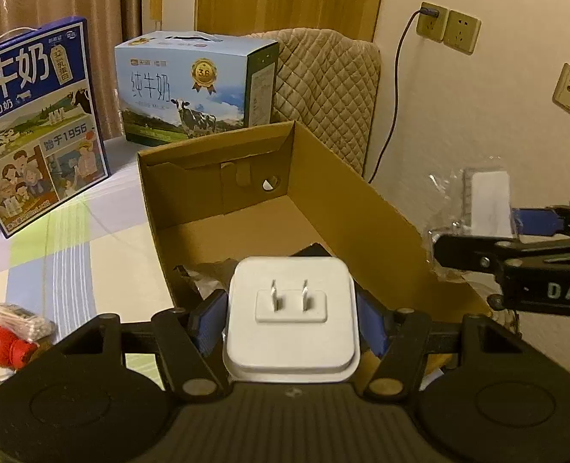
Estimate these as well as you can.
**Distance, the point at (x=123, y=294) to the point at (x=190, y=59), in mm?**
352 millimetres

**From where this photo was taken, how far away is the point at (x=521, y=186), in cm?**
55.9 centimetres

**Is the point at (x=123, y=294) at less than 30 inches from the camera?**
yes

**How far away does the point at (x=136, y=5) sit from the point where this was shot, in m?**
0.953 metres

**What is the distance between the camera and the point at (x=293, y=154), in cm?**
44.0 centimetres

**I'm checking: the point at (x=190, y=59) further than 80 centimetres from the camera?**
no

